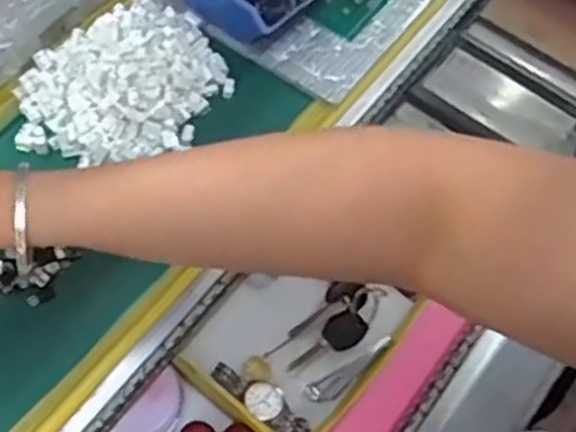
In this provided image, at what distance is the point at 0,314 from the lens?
17.53 inches

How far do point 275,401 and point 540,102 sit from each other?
382 mm

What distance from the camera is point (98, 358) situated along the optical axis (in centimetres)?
44.2

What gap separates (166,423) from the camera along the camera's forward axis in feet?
1.653

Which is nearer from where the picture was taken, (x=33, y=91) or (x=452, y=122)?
(x=33, y=91)

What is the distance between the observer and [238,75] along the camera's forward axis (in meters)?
0.565

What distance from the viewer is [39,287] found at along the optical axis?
452 millimetres

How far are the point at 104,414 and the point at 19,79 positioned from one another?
9.58 inches

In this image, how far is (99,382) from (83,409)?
18 mm

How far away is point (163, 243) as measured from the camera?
1.247 feet

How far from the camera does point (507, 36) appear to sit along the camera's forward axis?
2.574ft

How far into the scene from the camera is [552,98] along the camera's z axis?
732 millimetres

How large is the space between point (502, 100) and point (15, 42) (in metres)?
0.447

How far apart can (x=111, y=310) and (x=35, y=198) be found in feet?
0.424

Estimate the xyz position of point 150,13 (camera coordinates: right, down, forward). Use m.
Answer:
(-0.104, -0.152, 0.564)

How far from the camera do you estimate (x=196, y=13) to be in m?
0.579

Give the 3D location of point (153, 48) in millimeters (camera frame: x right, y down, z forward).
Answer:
(-94, -117, 522)

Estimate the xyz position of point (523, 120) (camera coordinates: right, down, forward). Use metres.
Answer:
(0.211, -0.088, 0.756)

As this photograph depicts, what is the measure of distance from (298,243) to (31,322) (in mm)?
183
